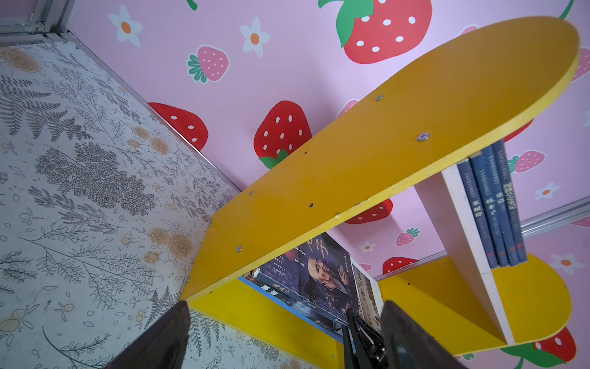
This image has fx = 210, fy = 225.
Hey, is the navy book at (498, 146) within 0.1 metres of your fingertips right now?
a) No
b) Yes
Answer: a) No
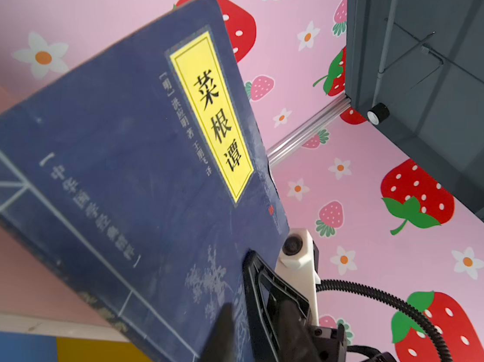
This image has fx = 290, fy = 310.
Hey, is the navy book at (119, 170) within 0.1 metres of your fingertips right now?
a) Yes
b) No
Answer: a) Yes
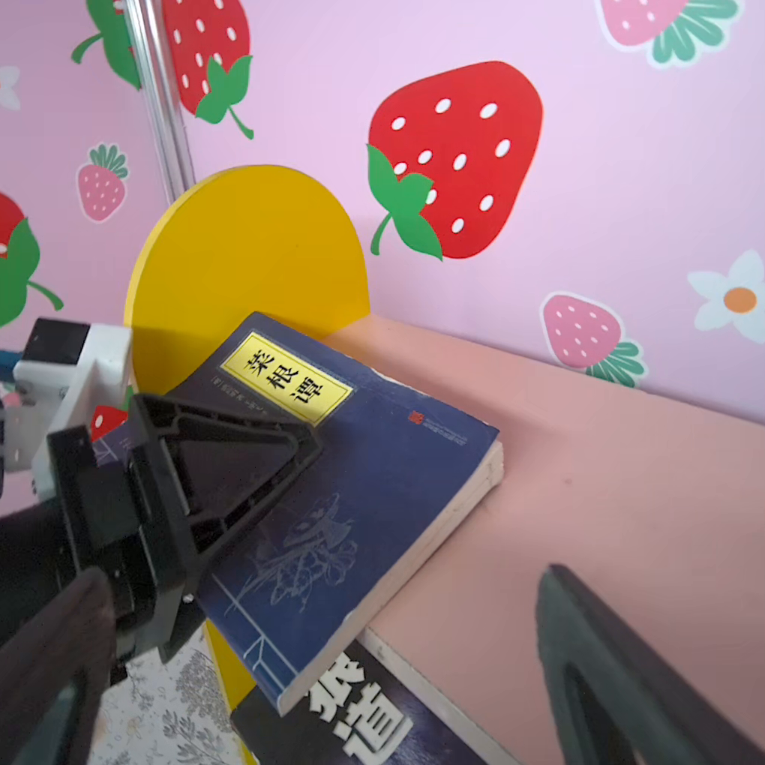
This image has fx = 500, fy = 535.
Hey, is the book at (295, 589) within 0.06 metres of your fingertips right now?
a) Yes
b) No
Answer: b) No
